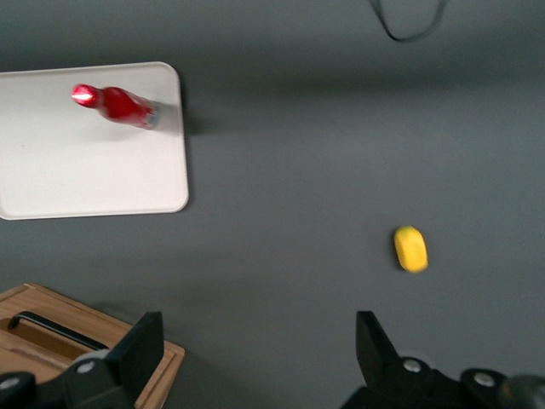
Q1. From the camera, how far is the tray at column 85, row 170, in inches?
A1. 23.9

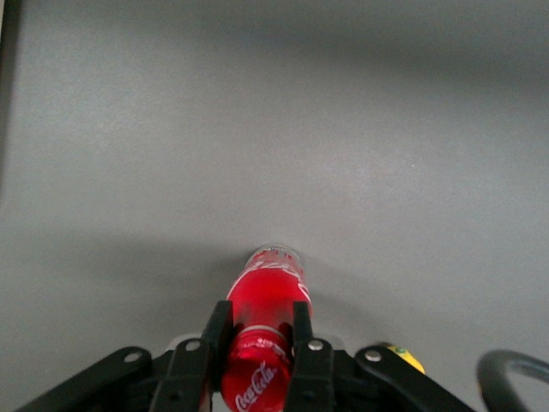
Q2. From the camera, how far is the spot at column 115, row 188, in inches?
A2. 11.9

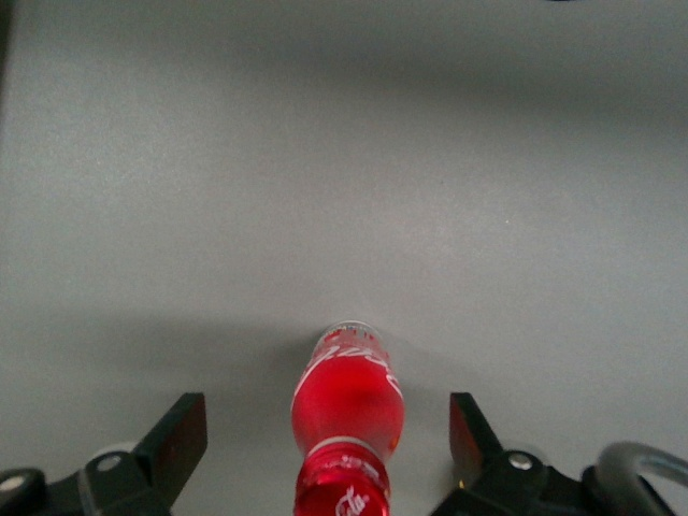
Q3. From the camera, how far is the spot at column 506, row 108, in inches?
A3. 11.6

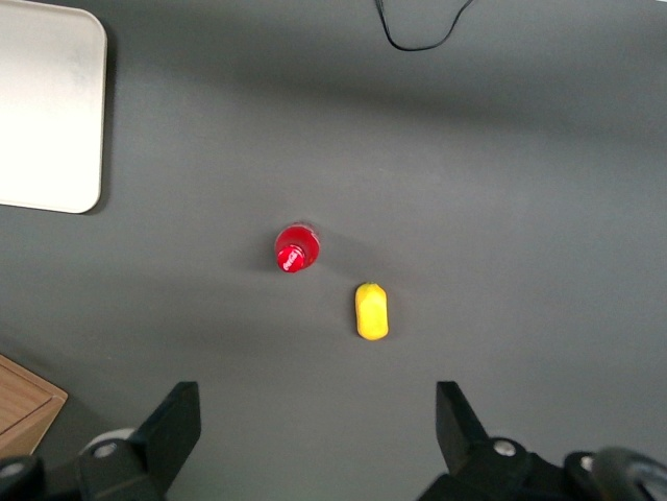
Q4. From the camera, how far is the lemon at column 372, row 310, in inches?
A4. 21.5

